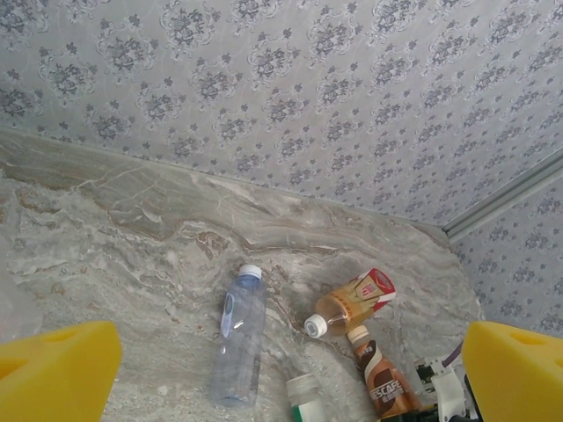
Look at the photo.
Operator: Can you measure the point at [38, 387] to the point at [221, 135]?
(a) 53.3 centimetres (b) 93.6 centimetres (c) 30.3 centimetres
Robot: (a)
Operator: Compare the depth of the point at [38, 387] and the point at [27, 273]; which is closer to the camera?
(a) the point at [27, 273] (b) the point at [38, 387]
Robot: (b)
Operator: How far does the camera sit from the point at [221, 135]?
(a) 21.0 centimetres (b) 57.1 centimetres (c) 12.8 centimetres (d) 34.6 centimetres
Robot: (b)
Operator: Camera distance of the point at [125, 18]?
(a) 86.1 centimetres (b) 40.0 centimetres
Robot: (b)
